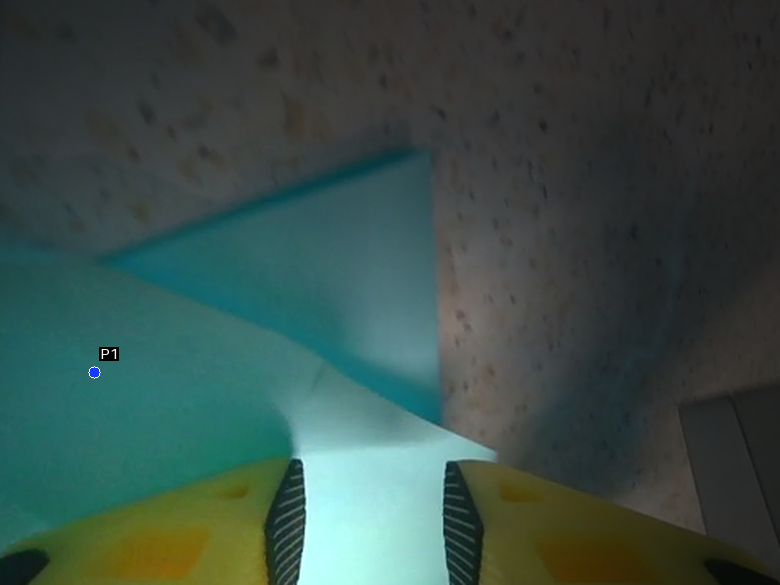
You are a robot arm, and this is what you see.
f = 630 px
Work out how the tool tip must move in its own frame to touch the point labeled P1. Left: 3.0 centimeters / up: 3.2 centimeters / back: 1.5 centimeters.
